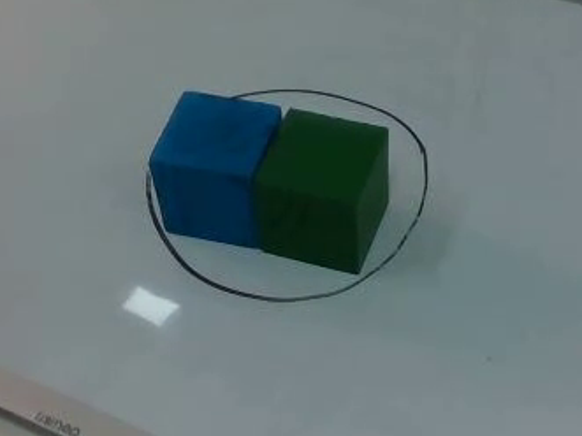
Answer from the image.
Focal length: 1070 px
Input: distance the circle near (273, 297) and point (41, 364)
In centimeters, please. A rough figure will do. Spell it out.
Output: Eleven centimetres
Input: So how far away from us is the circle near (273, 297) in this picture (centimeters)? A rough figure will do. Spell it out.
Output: Forty-nine centimetres
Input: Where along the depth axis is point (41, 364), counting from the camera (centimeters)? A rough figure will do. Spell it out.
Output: Forty-seven centimetres
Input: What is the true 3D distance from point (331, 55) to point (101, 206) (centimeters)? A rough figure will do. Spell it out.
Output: Sixteen centimetres
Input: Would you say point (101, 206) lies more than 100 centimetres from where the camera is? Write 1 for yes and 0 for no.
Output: 0
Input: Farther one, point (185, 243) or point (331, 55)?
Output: Point (331, 55)
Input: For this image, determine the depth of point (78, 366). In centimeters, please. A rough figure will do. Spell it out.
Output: Forty-seven centimetres
